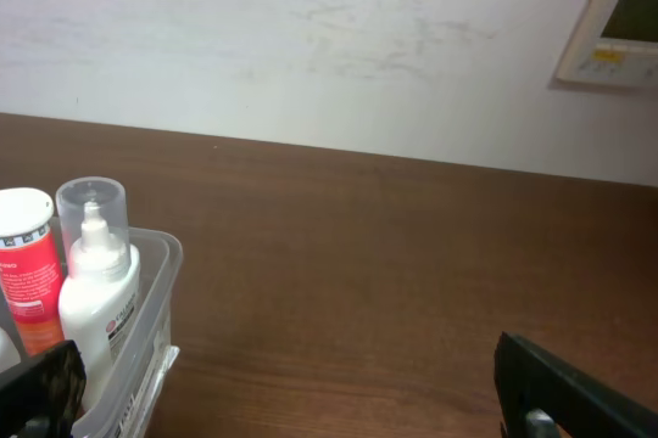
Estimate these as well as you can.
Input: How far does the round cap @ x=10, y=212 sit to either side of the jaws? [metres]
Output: left 0.118 metres
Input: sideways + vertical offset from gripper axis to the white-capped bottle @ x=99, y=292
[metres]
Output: left 0.086 metres, down 0.042 metres
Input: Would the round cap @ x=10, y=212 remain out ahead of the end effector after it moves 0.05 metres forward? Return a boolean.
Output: true
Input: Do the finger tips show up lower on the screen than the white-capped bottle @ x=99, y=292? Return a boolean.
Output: true
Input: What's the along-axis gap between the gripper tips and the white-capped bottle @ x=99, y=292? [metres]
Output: 0.088 metres
